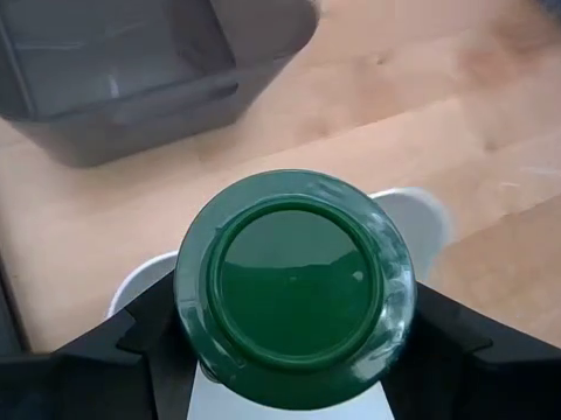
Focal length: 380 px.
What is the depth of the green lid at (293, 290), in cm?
7.2
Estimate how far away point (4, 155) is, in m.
0.195
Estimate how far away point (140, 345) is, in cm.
6.1
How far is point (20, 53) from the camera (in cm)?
20.5
